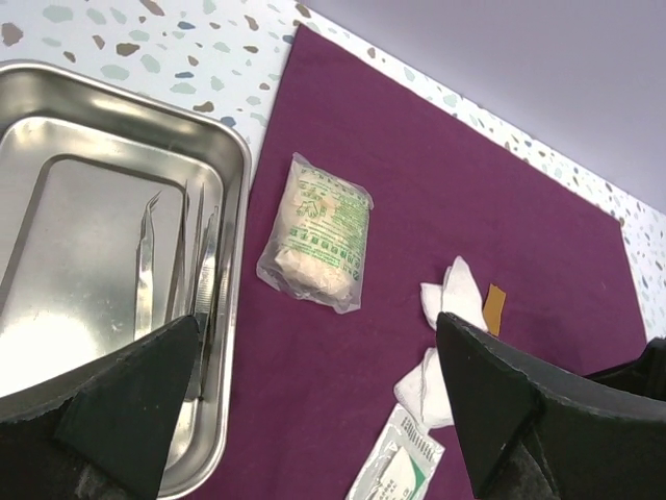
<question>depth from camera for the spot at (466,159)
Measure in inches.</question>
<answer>Maybe 20.2 inches.</answer>
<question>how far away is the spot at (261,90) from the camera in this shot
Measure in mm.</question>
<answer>Its depth is about 384 millimetres.</answer>
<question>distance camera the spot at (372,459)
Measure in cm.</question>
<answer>30.1 centimetres or so.</answer>
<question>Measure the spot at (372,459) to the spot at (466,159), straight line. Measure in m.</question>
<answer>Close to 0.371 metres.</answer>
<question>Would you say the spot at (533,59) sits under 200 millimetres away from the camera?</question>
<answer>nope</answer>
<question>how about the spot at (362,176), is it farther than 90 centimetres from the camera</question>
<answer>nope</answer>
